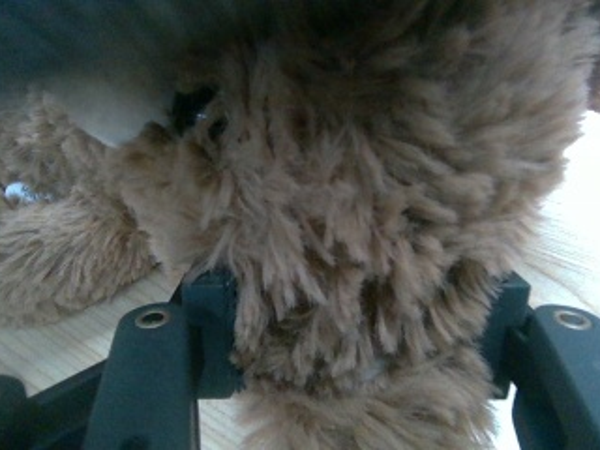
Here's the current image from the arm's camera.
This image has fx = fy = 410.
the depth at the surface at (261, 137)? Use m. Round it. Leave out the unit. 0.07
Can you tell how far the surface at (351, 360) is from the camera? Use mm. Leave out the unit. 71
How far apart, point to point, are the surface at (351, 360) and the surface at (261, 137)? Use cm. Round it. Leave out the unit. 4
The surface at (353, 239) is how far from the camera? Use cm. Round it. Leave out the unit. 7
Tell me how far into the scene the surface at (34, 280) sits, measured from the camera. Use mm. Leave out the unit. 141
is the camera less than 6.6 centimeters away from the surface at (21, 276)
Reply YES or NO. NO.
